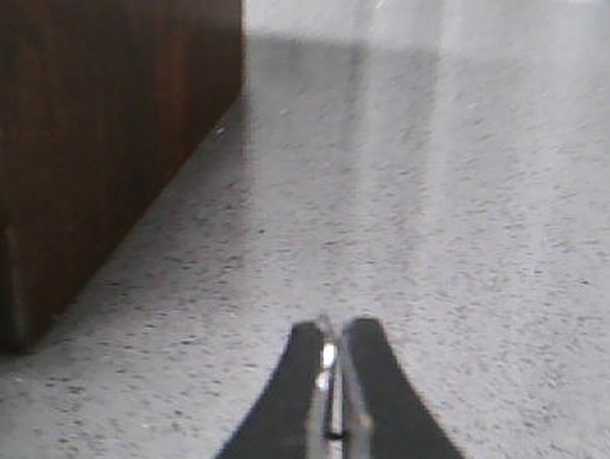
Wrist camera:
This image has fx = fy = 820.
What's the depth of point [22, 329] in this frame? Answer in a sentence.
The distance from the camera to point [22, 329] is 0.310 m.

Can you measure point [139, 199] to point [22, 329]? Answer in a sentence.
The straight-line distance between point [139, 199] and point [22, 329] is 0.094 m.

Range to point [321, 402]? Answer in a sentence.
The distance from the camera to point [321, 402] is 0.092 m.

Estimate depth: point [98, 370]. Answer in a sentence.
Seen from the camera, point [98, 370] lies at a depth of 0.312 m.

how far away is point [139, 199] from the camera in this shot
Answer in a sentence.
The estimated depth of point [139, 199] from the camera is 0.386 m.

At what distance from the camera does point [174, 417] appear? Answer in a sentence.
The camera sees point [174, 417] at a depth of 0.294 m.

Let me know the depth of point [550, 68]. Answer in a sentence.
From where the picture was taken, point [550, 68] is about 0.568 m away.

